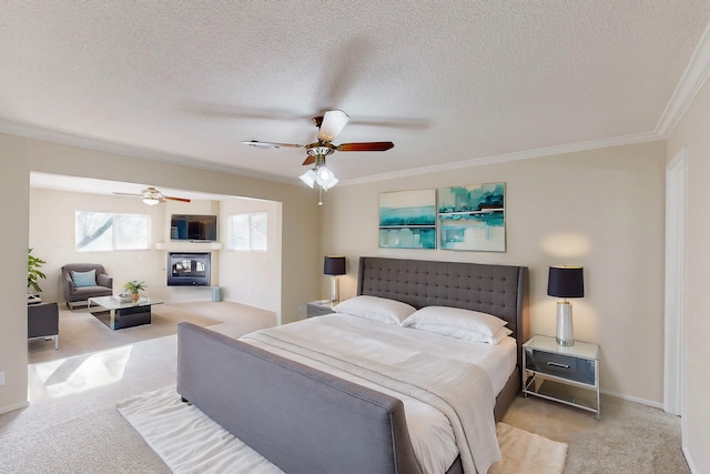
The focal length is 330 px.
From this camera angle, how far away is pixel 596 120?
2.67 meters

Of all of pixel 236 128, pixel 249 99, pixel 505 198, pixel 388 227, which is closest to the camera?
pixel 249 99

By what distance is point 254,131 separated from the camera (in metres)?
2.96

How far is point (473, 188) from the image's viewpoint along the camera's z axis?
3.96 m

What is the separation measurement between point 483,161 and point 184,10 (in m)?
3.32

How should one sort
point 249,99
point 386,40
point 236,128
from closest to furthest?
point 386,40
point 249,99
point 236,128

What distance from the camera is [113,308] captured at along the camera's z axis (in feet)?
17.3

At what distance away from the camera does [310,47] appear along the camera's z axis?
1686 millimetres

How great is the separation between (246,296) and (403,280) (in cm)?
430

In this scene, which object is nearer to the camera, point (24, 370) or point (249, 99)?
point (249, 99)

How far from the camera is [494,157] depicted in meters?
3.77

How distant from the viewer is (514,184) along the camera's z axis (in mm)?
3701

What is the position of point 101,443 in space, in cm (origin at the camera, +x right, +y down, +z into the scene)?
(-183, 149, 237)

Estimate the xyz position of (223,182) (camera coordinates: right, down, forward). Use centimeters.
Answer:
(-179, -74, 446)

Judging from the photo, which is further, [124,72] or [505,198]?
[505,198]

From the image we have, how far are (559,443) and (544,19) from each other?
2.78 metres

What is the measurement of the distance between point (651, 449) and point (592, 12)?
2.92 meters

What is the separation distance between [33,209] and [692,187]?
980 cm

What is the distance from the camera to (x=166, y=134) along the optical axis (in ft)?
10.0

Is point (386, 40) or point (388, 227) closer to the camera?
point (386, 40)

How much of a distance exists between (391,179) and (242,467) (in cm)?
374

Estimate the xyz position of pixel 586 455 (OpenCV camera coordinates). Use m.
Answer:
(1.64, 1.55, 2.32)

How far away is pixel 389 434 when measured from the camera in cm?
146
